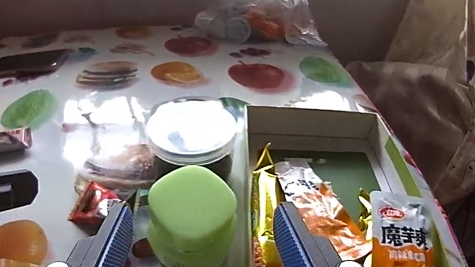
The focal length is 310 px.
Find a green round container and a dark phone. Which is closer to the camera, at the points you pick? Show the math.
Green round container: at (191, 204), depth ≈ 17.2 cm
Dark phone: at (45, 60), depth ≈ 47.1 cm
Comparison: 17.2 < 47.1
Answer: green round container
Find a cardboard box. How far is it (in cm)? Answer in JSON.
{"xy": [357, 143], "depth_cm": 30.0}
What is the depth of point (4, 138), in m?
0.291
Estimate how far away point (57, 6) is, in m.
0.613
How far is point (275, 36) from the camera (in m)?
0.531
